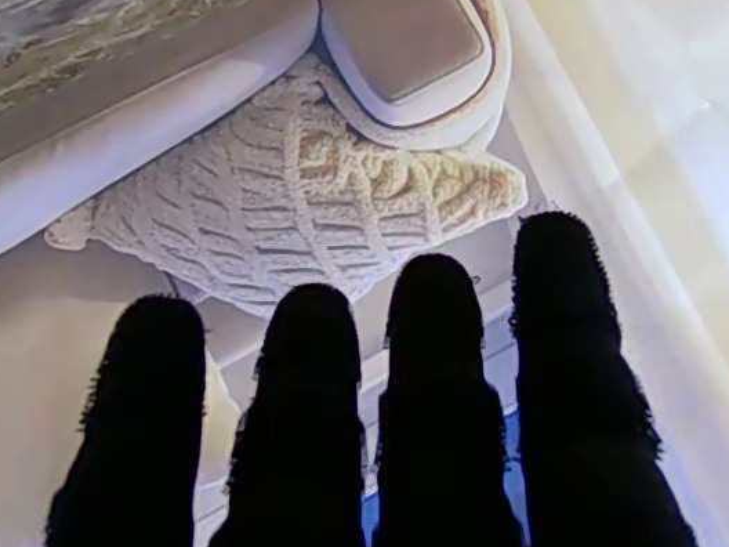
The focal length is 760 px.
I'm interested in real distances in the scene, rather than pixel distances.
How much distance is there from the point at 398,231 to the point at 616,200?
146 mm

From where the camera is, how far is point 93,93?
19.60 inches

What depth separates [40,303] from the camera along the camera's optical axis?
51.2 centimetres

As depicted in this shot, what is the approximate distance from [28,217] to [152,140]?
9.7 cm

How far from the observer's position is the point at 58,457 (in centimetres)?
49.6

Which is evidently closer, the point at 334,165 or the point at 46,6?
the point at 46,6

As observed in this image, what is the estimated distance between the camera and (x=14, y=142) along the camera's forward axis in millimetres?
502

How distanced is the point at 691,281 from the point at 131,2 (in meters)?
0.380

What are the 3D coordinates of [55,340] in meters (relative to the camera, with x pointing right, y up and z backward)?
(-0.200, -0.042, -0.508)

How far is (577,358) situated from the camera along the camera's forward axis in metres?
0.096

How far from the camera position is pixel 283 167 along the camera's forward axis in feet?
1.651

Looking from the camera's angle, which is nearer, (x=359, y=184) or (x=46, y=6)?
(x=46, y=6)

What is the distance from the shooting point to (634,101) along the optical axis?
49.4 centimetres

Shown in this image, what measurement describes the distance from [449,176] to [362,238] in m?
0.071

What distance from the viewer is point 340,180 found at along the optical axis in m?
0.496

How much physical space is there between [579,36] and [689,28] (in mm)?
78

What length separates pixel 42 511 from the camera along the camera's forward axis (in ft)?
1.613

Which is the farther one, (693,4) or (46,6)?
(693,4)

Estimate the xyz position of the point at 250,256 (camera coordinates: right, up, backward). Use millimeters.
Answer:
(-73, 12, -499)

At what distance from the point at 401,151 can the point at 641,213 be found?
16.5 cm

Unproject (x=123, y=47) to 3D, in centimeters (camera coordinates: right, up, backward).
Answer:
(-15.0, 14.3, -47.7)
